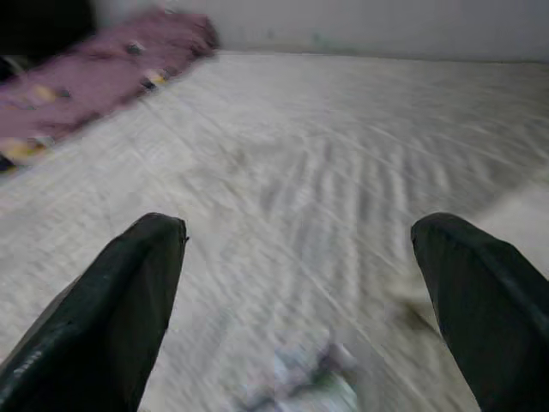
**I want to know how far pixel <473, 269> is from the camera. (in millimeters) Just the number.**
74

**What's the camera depth reading for pixel <291, 254>? (in millimeters) Just the number.**
446

**how far away is pixel <495, 317> from the camera in this shot
(in millimeters) Just the number.**
68

**Length of the straight line joining pixel <254, 341> and pixel <473, 269>? (in millimeters) Just the number.**
307

